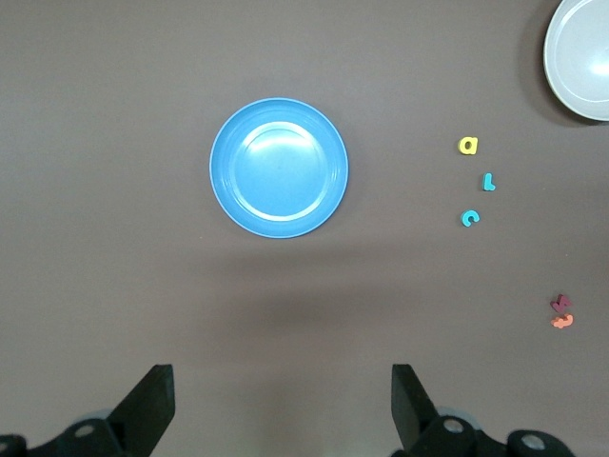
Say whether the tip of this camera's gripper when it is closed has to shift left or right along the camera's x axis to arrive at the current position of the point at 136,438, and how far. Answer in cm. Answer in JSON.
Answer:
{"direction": "left", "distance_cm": 4.5}

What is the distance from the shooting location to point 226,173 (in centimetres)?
53.6

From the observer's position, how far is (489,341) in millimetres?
593

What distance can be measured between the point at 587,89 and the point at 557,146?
0.282ft

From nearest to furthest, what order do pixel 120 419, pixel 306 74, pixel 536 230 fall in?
1. pixel 120 419
2. pixel 306 74
3. pixel 536 230

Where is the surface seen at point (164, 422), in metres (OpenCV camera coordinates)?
(-0.054, 0.072, 0.139)

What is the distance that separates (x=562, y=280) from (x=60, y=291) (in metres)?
0.794

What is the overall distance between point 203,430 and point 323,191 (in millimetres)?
449

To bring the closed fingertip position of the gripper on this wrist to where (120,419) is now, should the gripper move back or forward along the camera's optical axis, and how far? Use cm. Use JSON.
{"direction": "back", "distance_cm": 5.0}

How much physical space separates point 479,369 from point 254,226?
1.423 feet

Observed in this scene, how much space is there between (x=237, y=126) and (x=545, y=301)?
1.802ft

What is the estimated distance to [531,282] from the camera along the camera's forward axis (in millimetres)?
578

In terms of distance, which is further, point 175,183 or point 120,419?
point 175,183

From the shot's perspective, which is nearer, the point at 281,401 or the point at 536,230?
the point at 536,230

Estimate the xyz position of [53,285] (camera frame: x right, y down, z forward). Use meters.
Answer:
(-0.400, 0.083, 0.576)

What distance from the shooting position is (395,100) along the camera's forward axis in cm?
53.1

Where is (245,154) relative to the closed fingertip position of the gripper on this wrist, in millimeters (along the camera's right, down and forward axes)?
(-81, -176, 373)

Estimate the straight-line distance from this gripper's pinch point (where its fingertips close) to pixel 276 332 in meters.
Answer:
0.438

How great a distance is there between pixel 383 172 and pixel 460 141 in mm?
120

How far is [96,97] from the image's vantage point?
0.528 metres

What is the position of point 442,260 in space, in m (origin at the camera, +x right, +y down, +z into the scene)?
(0.210, 0.043, 0.571)

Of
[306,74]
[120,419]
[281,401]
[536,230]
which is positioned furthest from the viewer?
[281,401]

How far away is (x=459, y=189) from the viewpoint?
553mm

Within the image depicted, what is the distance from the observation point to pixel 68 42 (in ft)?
1.692

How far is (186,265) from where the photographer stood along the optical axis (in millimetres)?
571

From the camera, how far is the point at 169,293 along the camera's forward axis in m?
0.578

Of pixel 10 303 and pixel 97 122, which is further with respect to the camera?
pixel 10 303
